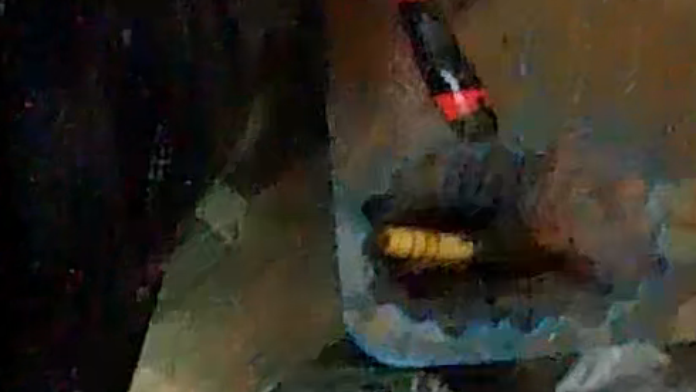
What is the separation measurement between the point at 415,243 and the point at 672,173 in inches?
8.55

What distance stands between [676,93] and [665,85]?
0.011 meters

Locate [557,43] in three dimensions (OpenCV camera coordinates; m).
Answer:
(0.172, -0.126, 0.674)

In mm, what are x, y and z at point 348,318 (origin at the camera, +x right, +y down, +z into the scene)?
(1, 94, 648)

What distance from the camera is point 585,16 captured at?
677 mm

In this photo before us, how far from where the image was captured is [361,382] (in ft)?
2.218

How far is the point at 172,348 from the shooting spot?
804 millimetres

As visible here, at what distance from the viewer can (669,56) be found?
67.3 cm

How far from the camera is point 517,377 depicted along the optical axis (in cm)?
78.3

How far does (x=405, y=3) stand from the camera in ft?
2.193

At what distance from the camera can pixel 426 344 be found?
639 mm

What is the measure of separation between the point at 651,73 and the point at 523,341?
0.798 ft

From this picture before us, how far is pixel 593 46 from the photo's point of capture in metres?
0.675

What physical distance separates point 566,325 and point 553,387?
154 millimetres

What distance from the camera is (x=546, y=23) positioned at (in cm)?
67.5

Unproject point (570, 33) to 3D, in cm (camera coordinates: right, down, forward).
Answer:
(18.3, -13.4, 67.5)
